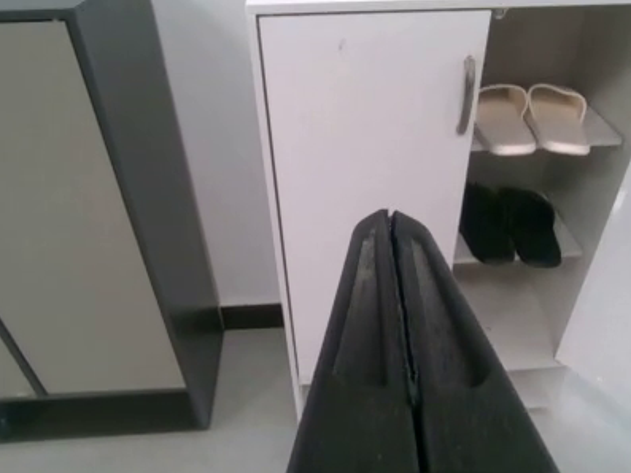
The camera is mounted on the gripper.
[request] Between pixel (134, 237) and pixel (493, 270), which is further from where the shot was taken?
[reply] Pixel (493, 270)
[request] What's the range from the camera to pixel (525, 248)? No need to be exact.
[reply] Roughly 0.87 m
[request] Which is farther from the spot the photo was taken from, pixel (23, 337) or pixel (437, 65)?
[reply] Pixel (23, 337)
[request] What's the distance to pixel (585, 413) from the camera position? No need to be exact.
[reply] Roughly 1.04 m
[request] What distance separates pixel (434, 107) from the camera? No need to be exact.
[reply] Roughly 0.63 m
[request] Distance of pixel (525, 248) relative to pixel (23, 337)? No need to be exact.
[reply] Roughly 0.83 m
